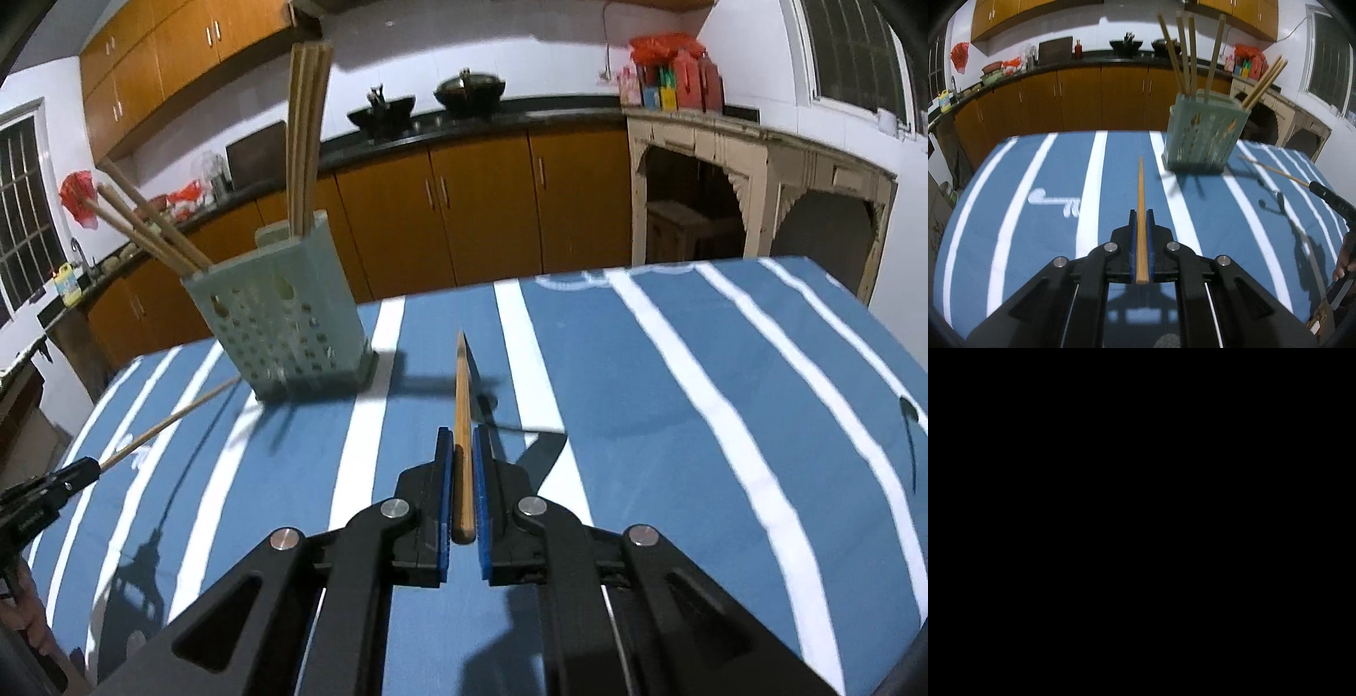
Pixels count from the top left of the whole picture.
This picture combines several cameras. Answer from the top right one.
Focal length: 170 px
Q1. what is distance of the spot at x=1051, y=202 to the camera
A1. 9.1 in

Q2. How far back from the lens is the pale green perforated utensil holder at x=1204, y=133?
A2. 9.9 in

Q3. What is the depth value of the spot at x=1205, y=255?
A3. 7.4 in

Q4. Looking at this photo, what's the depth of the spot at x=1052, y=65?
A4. 41.1 in

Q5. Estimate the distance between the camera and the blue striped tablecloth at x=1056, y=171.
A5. 11.2 in

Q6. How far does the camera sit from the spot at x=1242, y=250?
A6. 7.4 in

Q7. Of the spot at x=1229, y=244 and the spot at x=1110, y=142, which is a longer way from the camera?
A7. The spot at x=1110, y=142

